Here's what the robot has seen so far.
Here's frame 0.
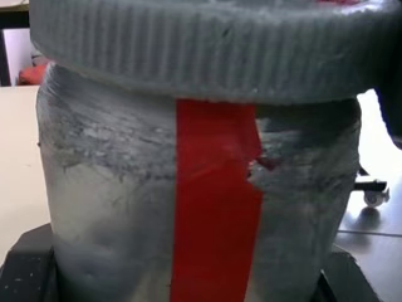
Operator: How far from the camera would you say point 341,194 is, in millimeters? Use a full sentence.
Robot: In this image, the depth of point 341,194 is roughly 67 mm.
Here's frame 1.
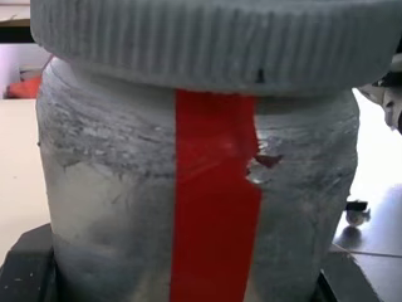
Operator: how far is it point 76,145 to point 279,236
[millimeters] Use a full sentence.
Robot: distance from point 76,145 to point 279,236 is roughly 27 mm
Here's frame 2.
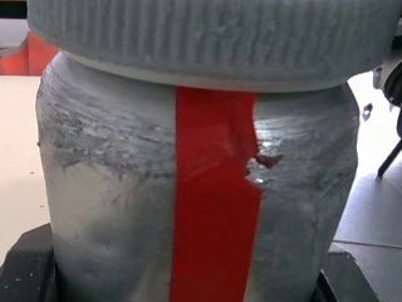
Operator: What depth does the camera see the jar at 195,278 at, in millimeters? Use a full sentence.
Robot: Seen from the camera, the jar at 195,278 lies at a depth of 62 mm.
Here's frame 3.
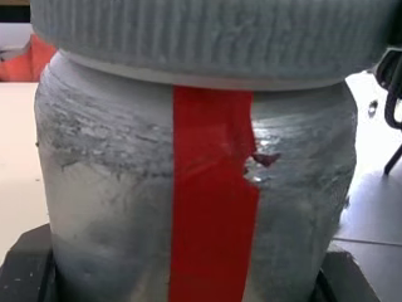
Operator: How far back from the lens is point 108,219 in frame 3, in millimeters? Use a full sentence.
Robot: The depth of point 108,219 in frame 3 is 61 mm.
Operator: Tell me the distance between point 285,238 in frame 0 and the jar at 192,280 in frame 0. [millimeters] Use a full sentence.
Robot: The direct distance between point 285,238 in frame 0 and the jar at 192,280 in frame 0 works out to 13 mm.
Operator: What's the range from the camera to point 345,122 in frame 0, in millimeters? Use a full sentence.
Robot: The camera is separated from point 345,122 in frame 0 by 66 mm.
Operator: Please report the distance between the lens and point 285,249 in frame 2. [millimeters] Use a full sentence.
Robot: Seen from the camera, point 285,249 in frame 2 lies at a depth of 64 mm.
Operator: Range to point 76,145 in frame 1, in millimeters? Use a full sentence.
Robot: Point 76,145 in frame 1 lies at roughly 61 mm from the camera.
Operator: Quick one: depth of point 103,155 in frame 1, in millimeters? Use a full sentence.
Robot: From where the picture was taken, point 103,155 in frame 1 is about 60 mm away.
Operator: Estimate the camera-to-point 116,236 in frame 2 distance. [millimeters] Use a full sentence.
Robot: The distance from the camera to point 116,236 in frame 2 is 62 mm.
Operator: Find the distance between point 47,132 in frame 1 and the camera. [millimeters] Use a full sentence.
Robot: The distance between the lens and point 47,132 in frame 1 is 64 mm.
